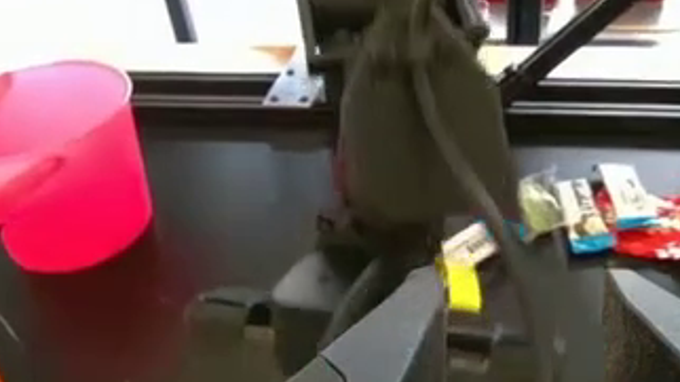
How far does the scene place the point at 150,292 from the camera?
525 millimetres

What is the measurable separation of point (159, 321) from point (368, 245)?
25.2cm

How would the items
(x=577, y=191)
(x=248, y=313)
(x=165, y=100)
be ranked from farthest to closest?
(x=165, y=100)
(x=577, y=191)
(x=248, y=313)

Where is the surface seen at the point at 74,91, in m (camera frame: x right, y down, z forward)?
(-0.208, -0.079, 0.582)

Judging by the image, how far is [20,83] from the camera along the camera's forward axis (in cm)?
58.5

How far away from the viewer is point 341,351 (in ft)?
0.249

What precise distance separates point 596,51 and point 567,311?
38.8 cm

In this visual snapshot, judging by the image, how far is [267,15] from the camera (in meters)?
2.855

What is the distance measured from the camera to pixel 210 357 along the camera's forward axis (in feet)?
1.531

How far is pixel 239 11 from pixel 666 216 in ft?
8.578

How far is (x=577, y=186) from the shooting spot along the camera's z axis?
0.537 meters

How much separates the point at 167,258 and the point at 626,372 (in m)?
0.496

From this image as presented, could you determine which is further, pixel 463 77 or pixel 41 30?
pixel 41 30

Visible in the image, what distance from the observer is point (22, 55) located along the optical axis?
2.832 meters

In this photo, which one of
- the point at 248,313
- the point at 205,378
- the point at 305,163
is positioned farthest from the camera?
the point at 305,163

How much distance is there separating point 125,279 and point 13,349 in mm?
84

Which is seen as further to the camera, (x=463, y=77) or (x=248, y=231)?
(x=248, y=231)

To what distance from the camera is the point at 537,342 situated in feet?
0.958

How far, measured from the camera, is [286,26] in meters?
2.779

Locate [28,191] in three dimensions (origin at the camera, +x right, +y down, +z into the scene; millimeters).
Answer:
(-206, 0, 494)

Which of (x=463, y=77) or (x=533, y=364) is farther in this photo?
(x=533, y=364)

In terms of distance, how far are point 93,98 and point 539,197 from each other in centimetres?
36.3

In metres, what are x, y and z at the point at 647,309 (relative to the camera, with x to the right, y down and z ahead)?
(0.039, 0.015, 0.082)
